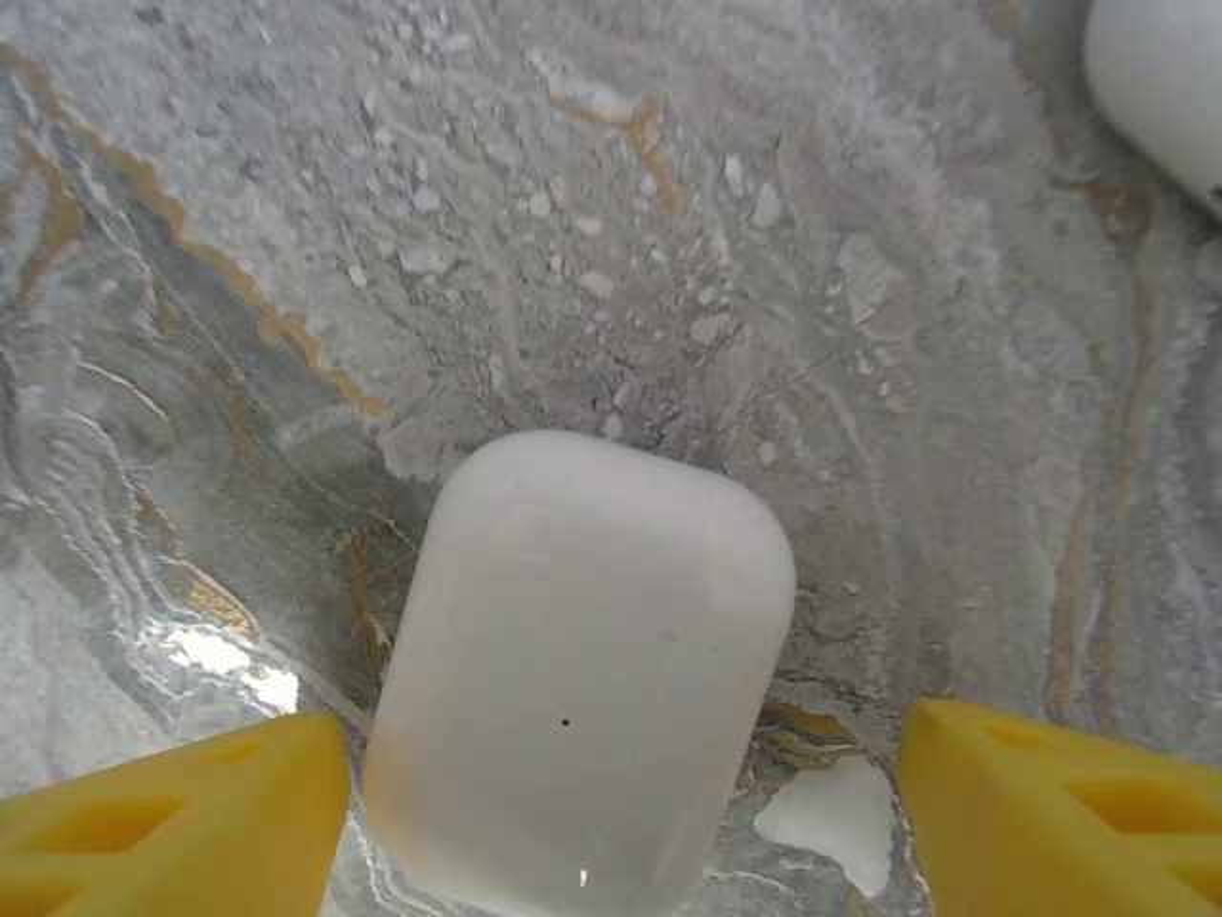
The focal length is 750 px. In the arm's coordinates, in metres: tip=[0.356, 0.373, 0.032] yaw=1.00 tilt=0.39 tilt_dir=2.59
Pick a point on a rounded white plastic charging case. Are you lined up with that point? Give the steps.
Rounded white plastic charging case: pixel (575, 669)
Spot straight below the gripper: (622, 741)
Error right in the picture ~ -0.005 m
Error up in the picture ~ 0.013 m
Picture right, in the arm's axes = (cos(yaw), sin(yaw)) = (cos(1.00), sin(1.00)) = (0.540, 0.841)
Picture up, in the arm's axes = (-sin(yaw), cos(yaw)) = (-0.841, 0.540)
Move = error right * picture right + error up * picture up = -0.005 * (0.540, 0.841) + 0.013 * (-0.841, 0.540) = (-0.014, 0.003) m
New position = tip + move = (0.356, 0.373) + (-0.014, 0.003) = (0.342, 0.376) m
Length of the move = sqrt((-0.014)**2 + 0.003**2) = 0.014 m
Lined up (within 0.02 m)? 0.014 < 0.02, so yes
